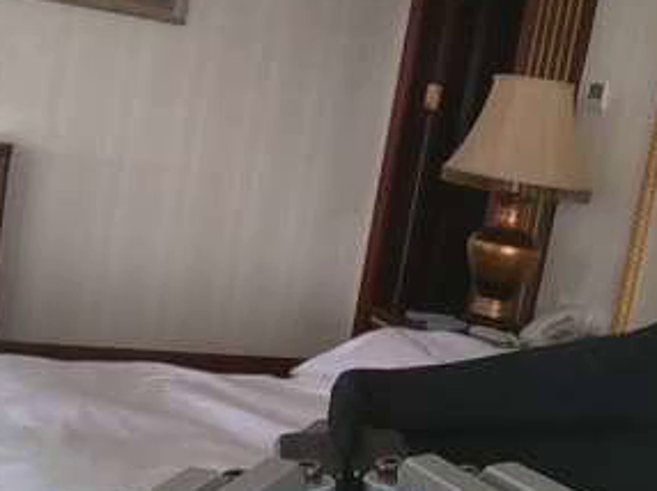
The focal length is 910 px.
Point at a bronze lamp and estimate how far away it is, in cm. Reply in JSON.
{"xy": [518, 152], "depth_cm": 248.6}
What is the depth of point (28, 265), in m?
3.414
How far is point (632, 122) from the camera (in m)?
2.525
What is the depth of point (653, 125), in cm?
245.1
